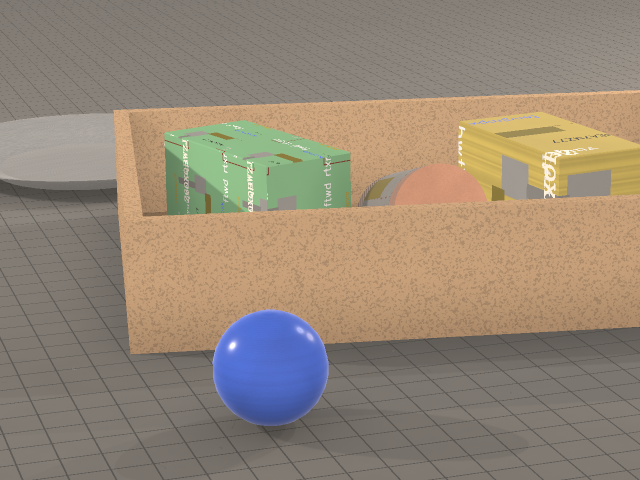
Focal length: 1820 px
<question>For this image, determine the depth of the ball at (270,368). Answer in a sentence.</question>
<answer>The ball at (270,368) sits about 0.86 m away.</answer>
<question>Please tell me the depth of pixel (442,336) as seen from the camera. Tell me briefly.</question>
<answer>1.02 m or so.</answer>
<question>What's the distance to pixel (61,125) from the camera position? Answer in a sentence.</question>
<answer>I'd estimate 1.50 m.</answer>
